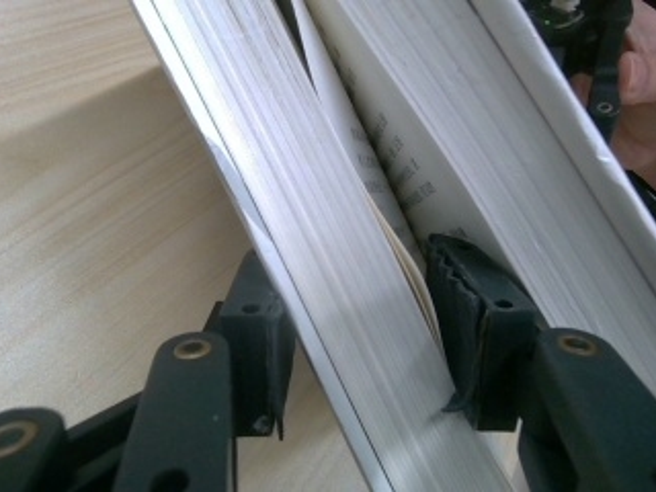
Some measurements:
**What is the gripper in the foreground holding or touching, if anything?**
It has its jaws around one side of a thick, partly open book.

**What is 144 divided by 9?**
16

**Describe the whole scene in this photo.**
A black gripper has its jaws around part of a thick book with pale pages, which is partly open so that some printed text shows inside. Below is a light surface with a wood-grain look. At the upper right, part of a hand and another black mechanism can be seen.

**If I'm looking through this camera, how far away is the surface at (x=568, y=128)? Roughly is fine.**
~4 in

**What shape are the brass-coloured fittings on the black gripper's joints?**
Round, like rings

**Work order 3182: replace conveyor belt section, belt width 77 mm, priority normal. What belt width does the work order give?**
The work order gives a belt width of 77 mm.

